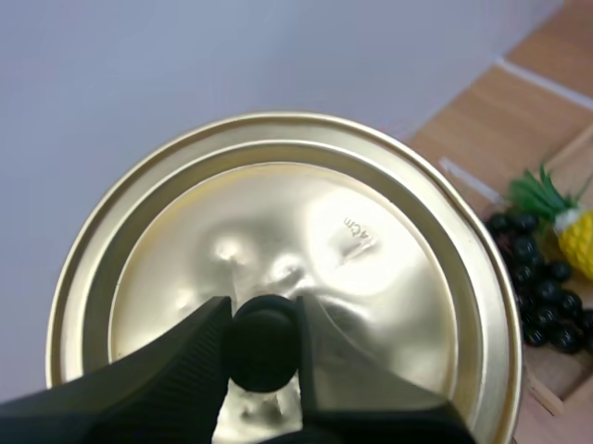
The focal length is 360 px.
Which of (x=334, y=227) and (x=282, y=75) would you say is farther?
(x=282, y=75)

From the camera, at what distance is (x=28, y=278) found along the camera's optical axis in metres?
0.278

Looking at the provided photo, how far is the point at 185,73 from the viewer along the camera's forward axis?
0.243 metres

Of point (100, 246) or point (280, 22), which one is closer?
point (100, 246)

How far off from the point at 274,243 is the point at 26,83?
163 mm

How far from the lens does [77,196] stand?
0.840 ft

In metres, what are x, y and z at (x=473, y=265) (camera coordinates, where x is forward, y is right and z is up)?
(0.135, 0.064, -0.017)

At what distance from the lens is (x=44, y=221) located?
0.829ft

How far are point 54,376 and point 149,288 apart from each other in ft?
0.158

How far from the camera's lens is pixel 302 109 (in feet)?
1.134

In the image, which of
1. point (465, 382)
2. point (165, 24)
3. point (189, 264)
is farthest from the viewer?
point (165, 24)

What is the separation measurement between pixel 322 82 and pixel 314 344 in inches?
11.80

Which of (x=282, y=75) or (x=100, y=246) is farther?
(x=282, y=75)

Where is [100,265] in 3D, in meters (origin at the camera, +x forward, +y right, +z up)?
(0.149, -0.084, -0.019)

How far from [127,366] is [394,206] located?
0.109 metres

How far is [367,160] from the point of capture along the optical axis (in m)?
0.145

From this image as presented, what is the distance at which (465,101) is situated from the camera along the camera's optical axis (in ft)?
1.413

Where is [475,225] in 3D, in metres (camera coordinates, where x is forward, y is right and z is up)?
(0.135, 0.065, -0.002)

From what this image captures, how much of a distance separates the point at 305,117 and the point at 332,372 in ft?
0.348

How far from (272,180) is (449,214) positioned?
0.072 metres

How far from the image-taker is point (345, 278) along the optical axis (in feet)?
0.477

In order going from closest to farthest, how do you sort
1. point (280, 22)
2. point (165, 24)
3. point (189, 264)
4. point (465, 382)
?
point (465, 382) → point (189, 264) → point (165, 24) → point (280, 22)

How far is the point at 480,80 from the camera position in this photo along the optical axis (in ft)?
1.434
